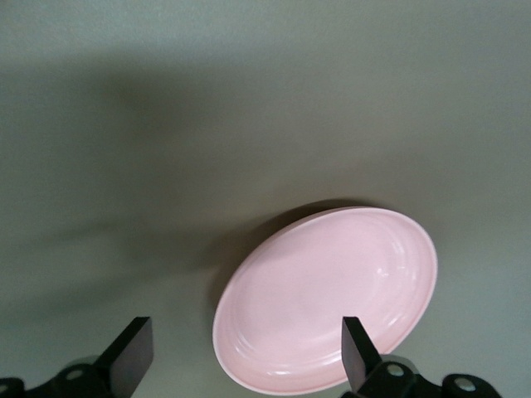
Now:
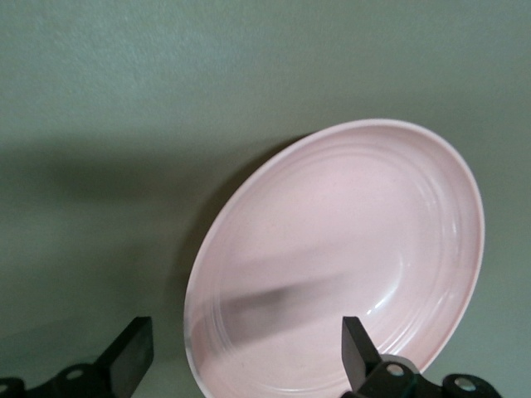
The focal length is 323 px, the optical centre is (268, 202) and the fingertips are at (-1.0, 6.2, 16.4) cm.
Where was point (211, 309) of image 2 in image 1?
[230, 318]
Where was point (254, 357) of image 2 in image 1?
[260, 345]
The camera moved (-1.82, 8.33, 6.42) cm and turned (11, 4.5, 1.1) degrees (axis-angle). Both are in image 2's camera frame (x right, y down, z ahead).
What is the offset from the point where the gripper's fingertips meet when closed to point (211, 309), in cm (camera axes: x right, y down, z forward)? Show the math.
Same point in image 1: (230, 318)
Lens distortion: small
Without the rotation = (230, 318) rotated by (-11, -4.5, -1.1) degrees = (202, 397)
Shift in y = 397 - 309 = 88 px
Pixels from centre = 397 - 202 = 195 px
Depth = (focal length × move down - pixels from centre × move ahead) / shift = (323 × 8.33 - 195 × 6.42) / 88 = (2690.59 - 1251.9) / 88 = 1438.69 / 88 = 16.3 cm
Right of the camera = (x - centre x) × depth / focal length = (211 - 268) × 16.3 / 323 = -2.9 cm
Down from the camera = (y - centre y) × depth / focal length = (309 - 202) × 16.3 / 323 = 5.4 cm
Offset = (right, down, depth) - fingertips = (-2.9, 5.4, 16.3) - (-1.0, 6.2, 16.4) = (-1.9, -0.8, -0.1) cm
Would closing now pinch that exact spot? yes
